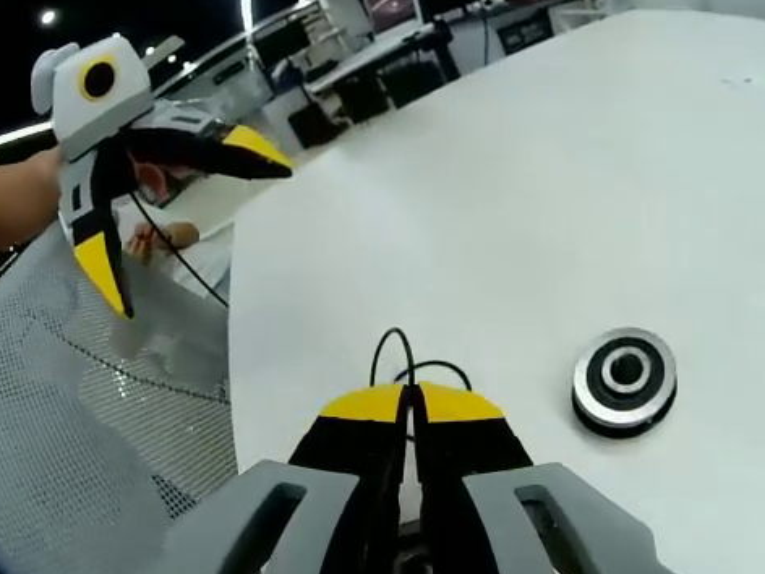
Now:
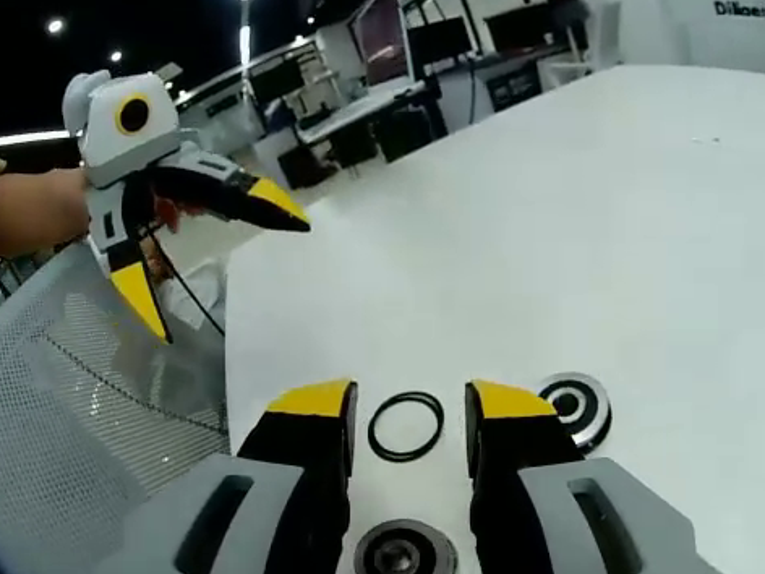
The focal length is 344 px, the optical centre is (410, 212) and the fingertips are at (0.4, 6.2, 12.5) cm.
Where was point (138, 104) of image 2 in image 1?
[103, 68]
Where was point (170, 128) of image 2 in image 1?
[141, 89]
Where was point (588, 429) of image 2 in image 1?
[653, 401]
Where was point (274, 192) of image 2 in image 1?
[251, 138]
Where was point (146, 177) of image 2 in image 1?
[122, 143]
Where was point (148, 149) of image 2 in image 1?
[118, 114]
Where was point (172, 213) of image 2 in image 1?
[157, 177]
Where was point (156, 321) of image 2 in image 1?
[114, 293]
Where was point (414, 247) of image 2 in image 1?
[429, 191]
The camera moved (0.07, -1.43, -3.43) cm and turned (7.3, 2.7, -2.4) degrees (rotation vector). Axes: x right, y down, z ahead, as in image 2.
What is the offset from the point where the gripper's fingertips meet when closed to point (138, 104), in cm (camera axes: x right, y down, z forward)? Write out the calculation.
In image 1: (103, 68)
Lens distortion: too large to triangulate
Depth ~ 16.0 cm
Right of the camera ~ -17.4 cm
Down from the camera ~ -6.9 cm
From the fingertips = (right, down, depth) - fingertips = (-17.4, -6.9, 16.0) - (0.4, 6.2, 12.5) = (-17.8, -13.1, 3.5) cm
Between the fingers? no
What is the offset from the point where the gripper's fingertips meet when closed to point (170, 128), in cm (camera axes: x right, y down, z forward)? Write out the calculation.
In image 1: (141, 89)
Lens distortion: too large to triangulate
Depth ~ 18.8 cm
Right of the camera ~ -16.4 cm
Down from the camera ~ -5.7 cm
From the fingertips = (right, down, depth) - fingertips = (-16.4, -5.7, 18.8) - (0.4, 6.2, 12.5) = (-16.8, -11.9, 6.3) cm
Between the fingers? no
